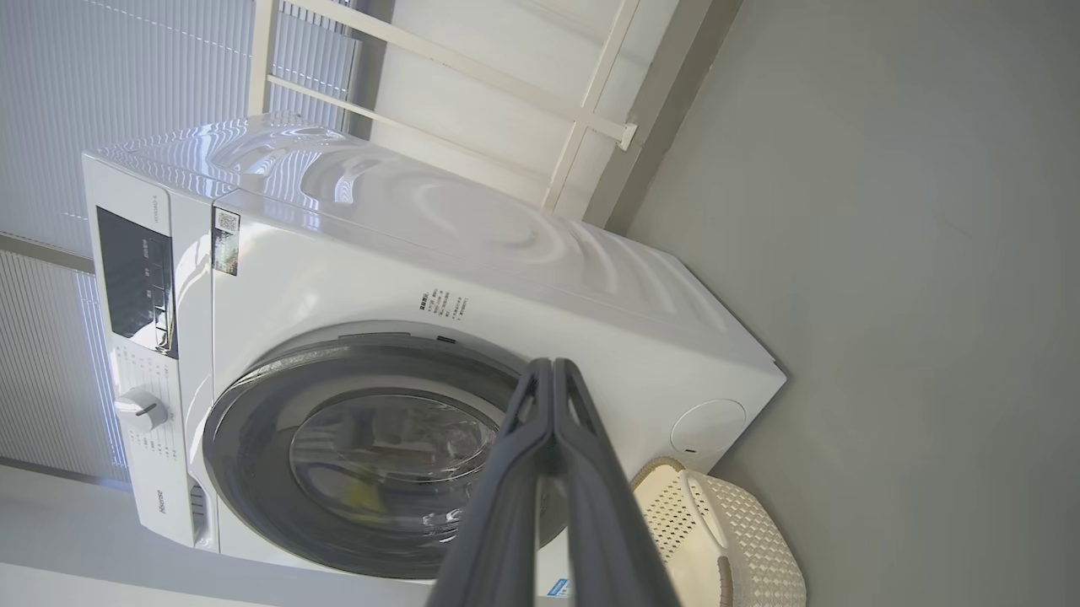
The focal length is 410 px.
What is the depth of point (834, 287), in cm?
51.9
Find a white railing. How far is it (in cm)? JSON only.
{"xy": [579, 112], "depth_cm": 108.7}
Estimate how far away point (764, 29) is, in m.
0.826
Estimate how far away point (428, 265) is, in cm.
41.3
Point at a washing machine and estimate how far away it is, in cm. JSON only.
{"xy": [339, 289], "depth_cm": 40.9}
